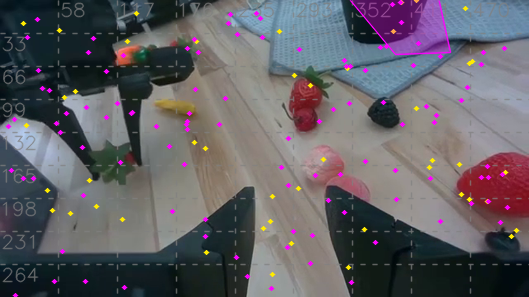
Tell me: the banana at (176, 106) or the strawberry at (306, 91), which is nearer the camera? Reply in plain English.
Of the banana at (176, 106) and the strawberry at (306, 91), the one in front from the camera's view is the strawberry.
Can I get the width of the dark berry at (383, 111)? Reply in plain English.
The span of the dark berry at (383, 111) from edge to edge is 27 mm.
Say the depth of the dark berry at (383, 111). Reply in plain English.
By my estimate, the dark berry at (383, 111) is 228 mm from the camera.
